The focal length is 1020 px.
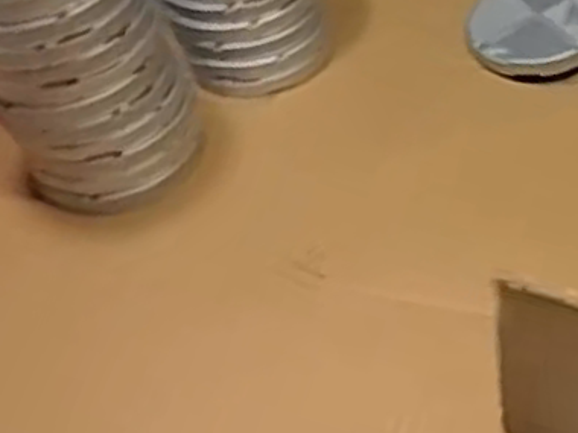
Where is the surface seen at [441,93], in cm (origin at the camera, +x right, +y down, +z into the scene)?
(13.1, -10.6, 87.0)

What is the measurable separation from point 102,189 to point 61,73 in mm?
113

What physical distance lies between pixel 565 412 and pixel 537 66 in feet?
1.624

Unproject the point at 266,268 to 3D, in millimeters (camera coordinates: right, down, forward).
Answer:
(-13, 37, 779)

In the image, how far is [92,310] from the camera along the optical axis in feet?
2.565

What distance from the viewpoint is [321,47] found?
0.938m

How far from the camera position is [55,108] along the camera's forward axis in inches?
31.01

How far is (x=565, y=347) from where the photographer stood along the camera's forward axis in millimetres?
416

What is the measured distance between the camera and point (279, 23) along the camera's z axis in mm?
884

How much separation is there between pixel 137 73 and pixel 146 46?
0.071 feet

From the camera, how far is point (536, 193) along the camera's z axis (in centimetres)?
77.8

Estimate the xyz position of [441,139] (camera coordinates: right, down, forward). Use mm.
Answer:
(125, -63, 831)

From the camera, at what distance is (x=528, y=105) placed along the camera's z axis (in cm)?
84.2

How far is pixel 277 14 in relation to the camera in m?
0.877

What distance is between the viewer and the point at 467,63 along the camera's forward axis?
0.888 meters

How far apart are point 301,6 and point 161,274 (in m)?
0.257
